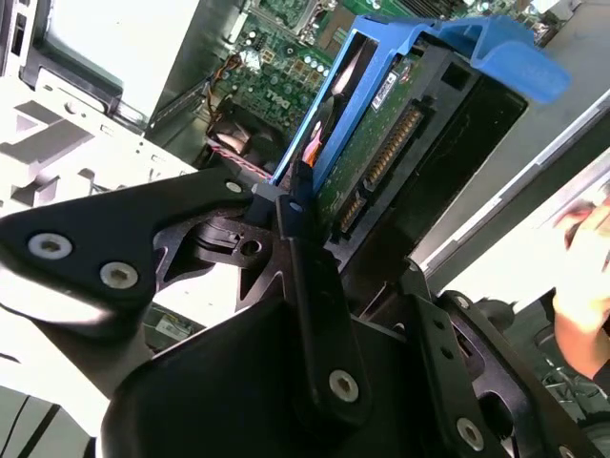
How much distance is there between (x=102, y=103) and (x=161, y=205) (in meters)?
0.204

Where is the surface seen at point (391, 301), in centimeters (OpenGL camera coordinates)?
(2.8, -2.4, -11.9)

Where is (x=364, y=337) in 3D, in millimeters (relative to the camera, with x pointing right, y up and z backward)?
(15, -26, -91)

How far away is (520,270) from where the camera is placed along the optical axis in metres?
0.504

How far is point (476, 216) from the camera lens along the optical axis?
0.905 ft

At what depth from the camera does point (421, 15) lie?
1.095 feet

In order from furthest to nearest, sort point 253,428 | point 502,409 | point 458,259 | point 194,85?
point 194,85
point 458,259
point 502,409
point 253,428

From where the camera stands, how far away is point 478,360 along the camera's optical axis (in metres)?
0.109

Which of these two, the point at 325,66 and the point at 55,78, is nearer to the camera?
the point at 55,78

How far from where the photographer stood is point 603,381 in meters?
0.608

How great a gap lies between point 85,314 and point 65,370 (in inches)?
0.42

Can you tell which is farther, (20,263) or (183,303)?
(183,303)

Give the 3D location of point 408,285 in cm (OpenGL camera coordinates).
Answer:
(3.3, -1.9, -12.1)

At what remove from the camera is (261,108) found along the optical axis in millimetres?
396

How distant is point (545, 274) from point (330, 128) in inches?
18.73

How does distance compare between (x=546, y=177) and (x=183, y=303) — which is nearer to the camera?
(x=546, y=177)

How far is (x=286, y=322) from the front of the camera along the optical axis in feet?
0.270

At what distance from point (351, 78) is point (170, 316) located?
179.9 cm

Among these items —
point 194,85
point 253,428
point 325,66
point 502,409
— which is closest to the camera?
point 253,428

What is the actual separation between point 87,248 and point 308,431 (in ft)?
0.169

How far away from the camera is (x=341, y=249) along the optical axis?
11.9cm

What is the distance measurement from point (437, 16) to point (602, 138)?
0.588 ft

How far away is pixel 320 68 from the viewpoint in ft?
1.199
